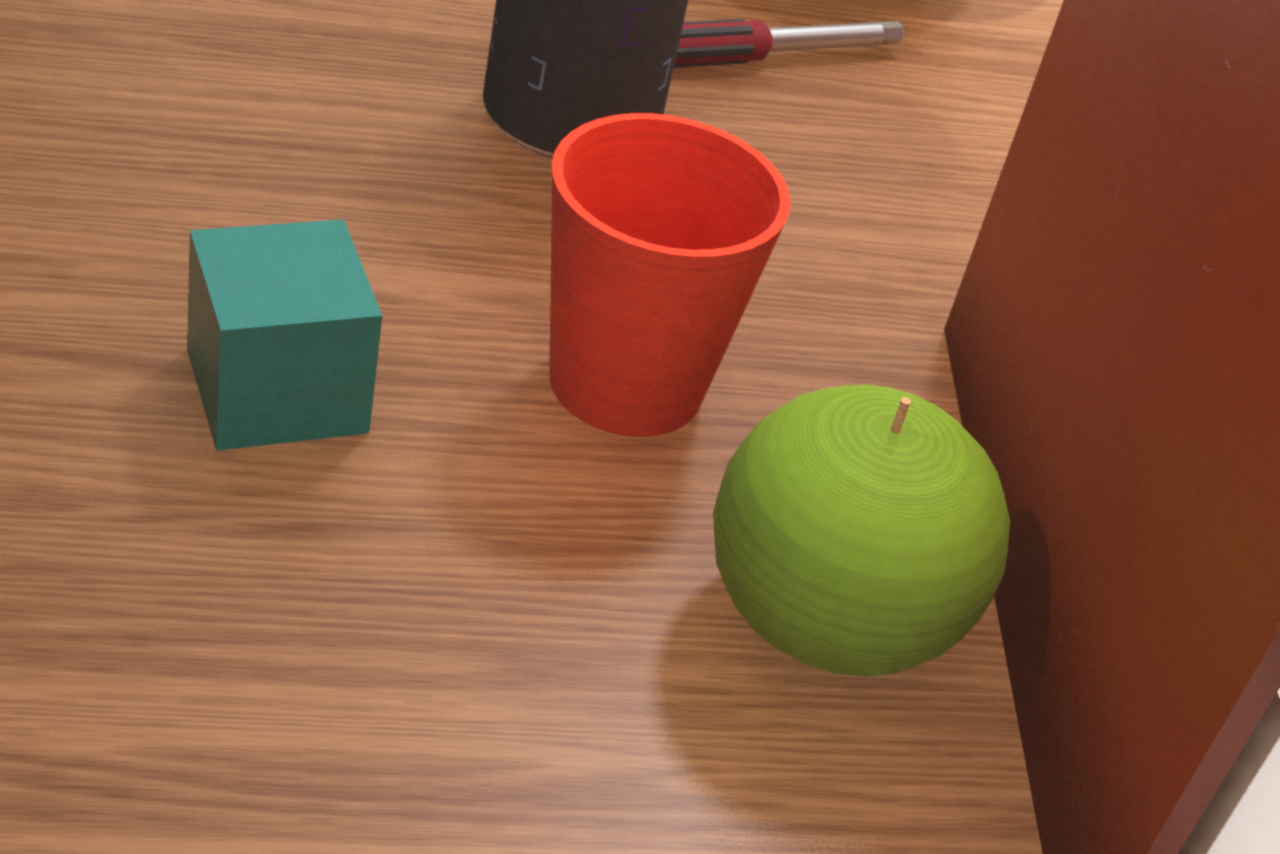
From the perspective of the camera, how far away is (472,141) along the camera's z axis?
2.238ft

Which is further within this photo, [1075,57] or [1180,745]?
[1075,57]

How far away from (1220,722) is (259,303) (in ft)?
0.906

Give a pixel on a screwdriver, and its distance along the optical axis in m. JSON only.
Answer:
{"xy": [764, 40], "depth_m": 0.746}

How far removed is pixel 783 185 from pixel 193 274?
17.1cm

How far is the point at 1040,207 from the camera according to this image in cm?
56.2

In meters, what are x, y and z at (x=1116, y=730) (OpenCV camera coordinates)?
(0.112, 0.072, 0.452)

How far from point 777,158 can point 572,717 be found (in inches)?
11.15

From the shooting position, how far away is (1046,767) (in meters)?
0.496

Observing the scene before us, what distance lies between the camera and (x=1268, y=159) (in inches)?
16.14

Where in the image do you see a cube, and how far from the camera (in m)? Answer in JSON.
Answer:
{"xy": [281, 333], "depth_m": 0.524}

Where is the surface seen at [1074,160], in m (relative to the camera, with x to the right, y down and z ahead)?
(0.122, -0.075, 0.537)

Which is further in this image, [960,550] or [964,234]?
[964,234]

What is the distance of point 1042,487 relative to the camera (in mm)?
527

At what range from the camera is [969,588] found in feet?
1.597

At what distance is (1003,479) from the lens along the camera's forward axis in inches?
22.16

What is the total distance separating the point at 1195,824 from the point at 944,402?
8.80 inches

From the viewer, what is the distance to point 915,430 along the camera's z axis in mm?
492

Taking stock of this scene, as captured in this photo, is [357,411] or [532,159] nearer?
[357,411]
